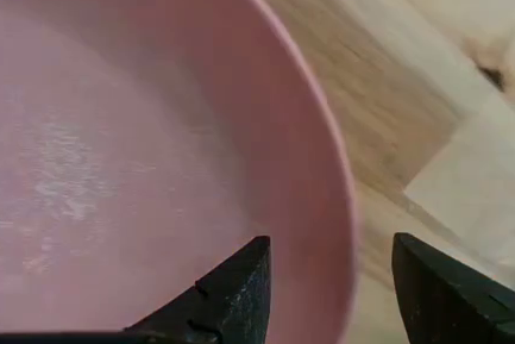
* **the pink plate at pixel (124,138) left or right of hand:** Left.
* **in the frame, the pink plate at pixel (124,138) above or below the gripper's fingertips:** Above.
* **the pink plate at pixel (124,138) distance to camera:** 5 inches.
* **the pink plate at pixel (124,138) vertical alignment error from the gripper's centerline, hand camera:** Up by 1 inch.
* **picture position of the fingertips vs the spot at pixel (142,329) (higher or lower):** Higher.
